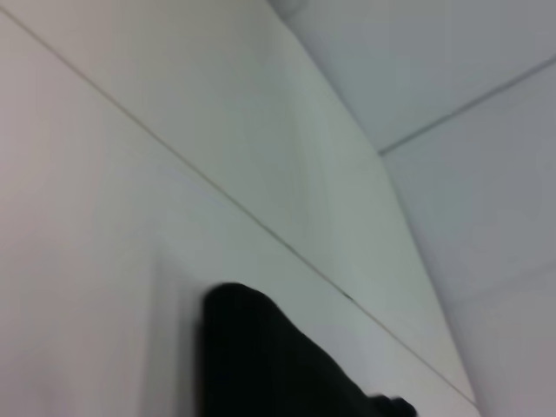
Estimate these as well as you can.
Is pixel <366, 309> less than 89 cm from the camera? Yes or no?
yes
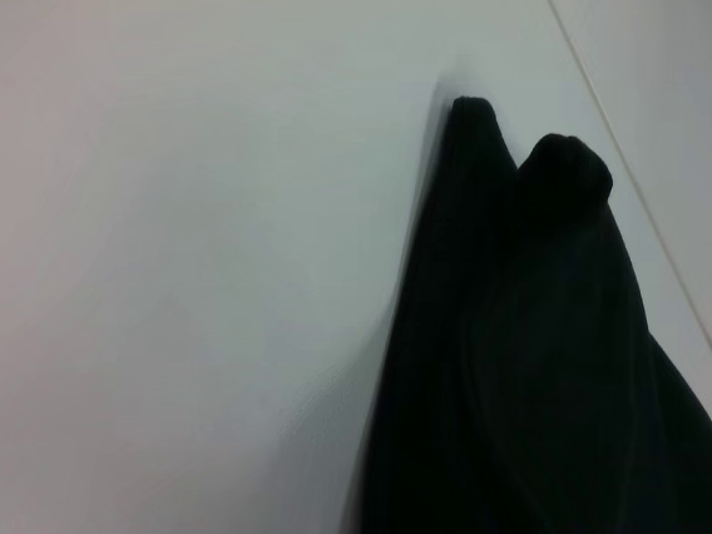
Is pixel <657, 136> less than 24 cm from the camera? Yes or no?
no
